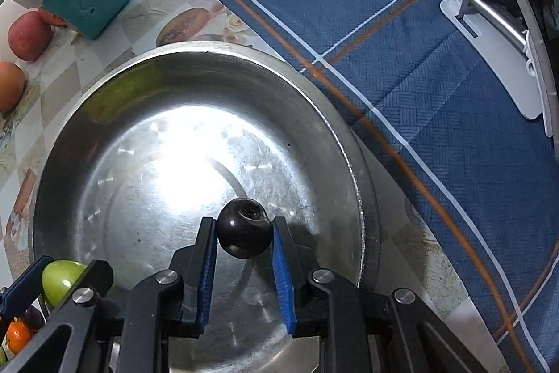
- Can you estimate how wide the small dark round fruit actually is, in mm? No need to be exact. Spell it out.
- Twenty-three millimetres
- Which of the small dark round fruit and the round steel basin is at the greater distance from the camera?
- The round steel basin
